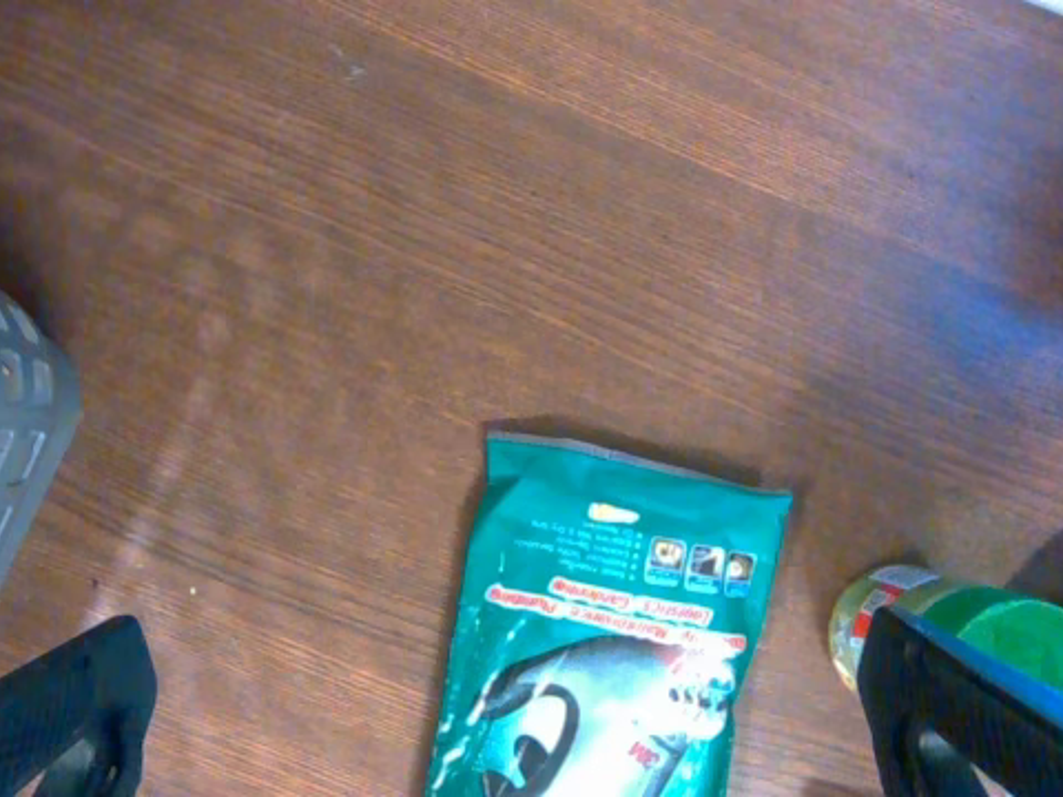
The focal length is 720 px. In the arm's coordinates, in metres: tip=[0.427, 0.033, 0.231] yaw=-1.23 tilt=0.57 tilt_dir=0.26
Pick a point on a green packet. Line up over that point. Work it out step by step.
Green packet: pixel (625, 545)
Spot straight below the gripper: (483, 530)
Offset right in the image ~ 0.062 m
Offset up in the image ~ -0.006 m
Image right, in the arm's axes = (cos(yaw), sin(yaw)) = (cos(-1.23), sin(-1.23)) = (0.334, -0.942)
Image up, in the arm's axes = (-sin(yaw), cos(yaw)) = (0.942, 0.334)
Move = offset right * image right + offset up * image up = 0.062 * (0.334, -0.942) + (-0.006) * (0.942, 0.334) = (0.015, -0.060) m
New position = tip + move = (0.427, 0.033) + (0.015, -0.060) = (0.442, -0.027) m
Distance to move = sqrt(0.015**2 + (-0.060)**2) = 0.062 m
Lined up already (within 0.02 m)? 0.062 >= 0.02, so no
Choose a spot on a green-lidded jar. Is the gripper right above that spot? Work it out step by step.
Green-lidded jar: pixel (1008, 623)
Spot straight below the gripper: (483, 530)
Offset right in the image ~ 0.189 m
Offset up in the image ~ -0.028 m
Image right, in the arm's axes = (cos(yaw), sin(yaw)) = (cos(-1.23), sin(-1.23)) = (0.334, -0.942)
Image up, in the arm's axes = (-sin(yaw), cos(yaw)) = (0.942, 0.334)
Move = offset right * image right + offset up * image up = 0.189 * (0.334, -0.942) + (-0.028) * (0.942, 0.334) = (0.037, -0.187) m
New position = tip + move = (0.427, 0.033) + (0.037, -0.187) = (0.464, -0.154) m
Distance to move = sqrt(0.037**2 + (-0.187)**2) = 0.191 m
Lined up (within 0.02 m)? 0.191 >= 0.02, so no
